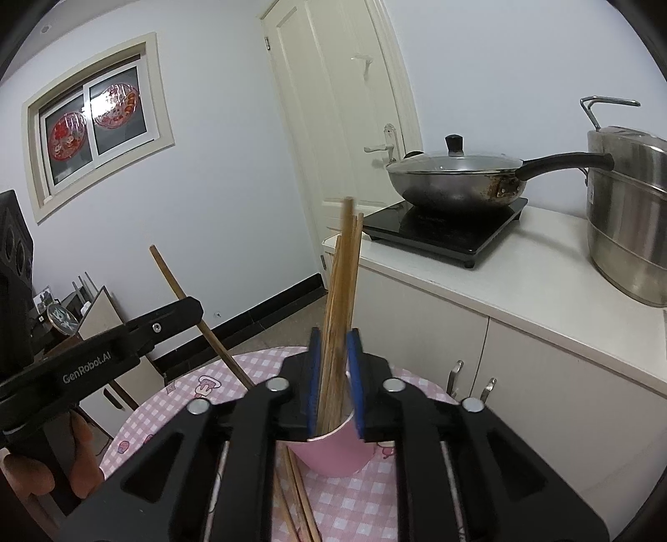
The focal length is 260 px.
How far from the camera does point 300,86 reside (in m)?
1.11

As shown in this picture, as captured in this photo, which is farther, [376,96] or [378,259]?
[376,96]

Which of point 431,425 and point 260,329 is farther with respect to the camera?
point 260,329

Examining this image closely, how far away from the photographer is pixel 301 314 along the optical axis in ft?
5.57

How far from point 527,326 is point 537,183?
520 mm

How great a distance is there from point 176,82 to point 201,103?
8.99 inches

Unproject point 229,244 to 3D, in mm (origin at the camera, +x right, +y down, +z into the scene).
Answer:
(-628, -169, 1484)

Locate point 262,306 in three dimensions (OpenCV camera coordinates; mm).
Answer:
(-473, 236, 1716)

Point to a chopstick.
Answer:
[343, 267]

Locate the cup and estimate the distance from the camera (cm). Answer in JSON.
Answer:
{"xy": [333, 457], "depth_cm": 17.3}

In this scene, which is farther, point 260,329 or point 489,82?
point 260,329

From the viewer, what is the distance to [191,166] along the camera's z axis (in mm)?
1224

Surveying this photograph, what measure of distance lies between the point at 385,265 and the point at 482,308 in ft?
0.61

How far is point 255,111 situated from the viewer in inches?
51.68

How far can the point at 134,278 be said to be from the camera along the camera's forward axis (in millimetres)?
1186

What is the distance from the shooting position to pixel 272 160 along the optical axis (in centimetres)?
147.7

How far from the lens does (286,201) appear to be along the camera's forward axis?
160.8 cm

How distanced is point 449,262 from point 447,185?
5.12 inches

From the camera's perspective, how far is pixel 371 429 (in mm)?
65
